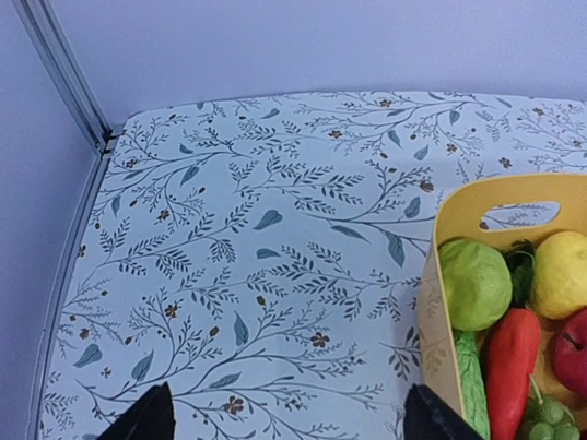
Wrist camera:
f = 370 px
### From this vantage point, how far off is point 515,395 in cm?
about 22.0 cm

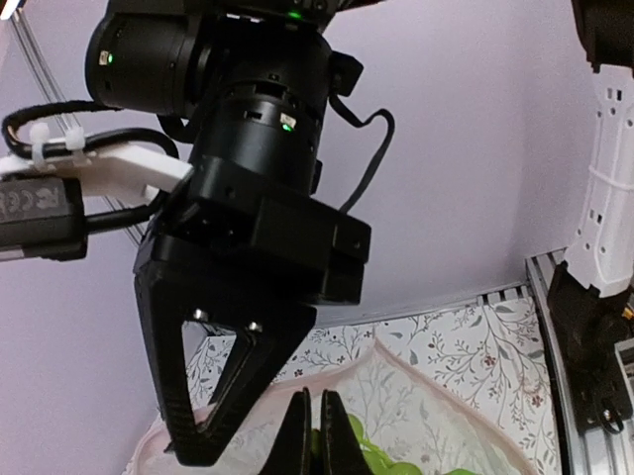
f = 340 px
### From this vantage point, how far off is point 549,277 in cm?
about 44.4 cm

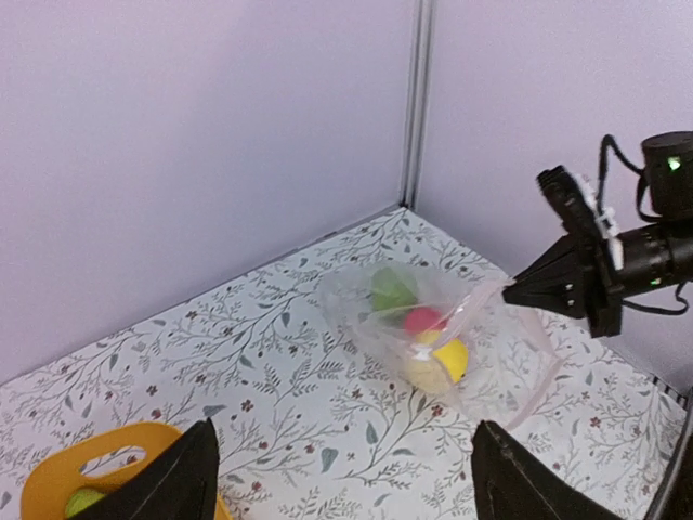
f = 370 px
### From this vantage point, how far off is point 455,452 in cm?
about 38.6 cm

